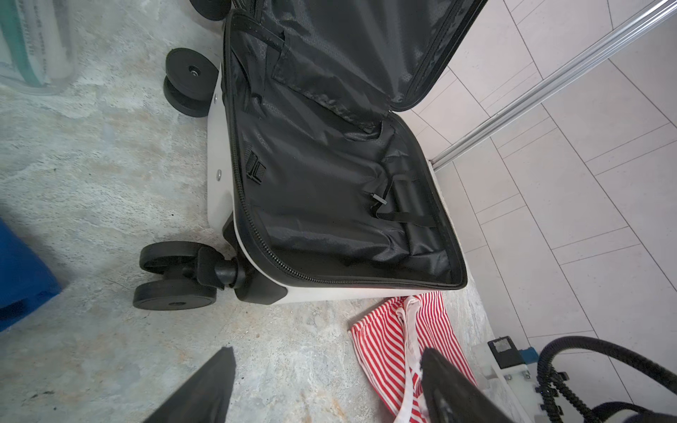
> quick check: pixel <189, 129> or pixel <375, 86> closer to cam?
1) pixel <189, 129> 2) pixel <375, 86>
1
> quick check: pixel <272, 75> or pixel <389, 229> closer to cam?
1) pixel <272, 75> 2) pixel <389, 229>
1
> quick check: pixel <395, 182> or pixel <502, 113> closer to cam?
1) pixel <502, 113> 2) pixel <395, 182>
2
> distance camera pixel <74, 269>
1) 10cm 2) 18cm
2
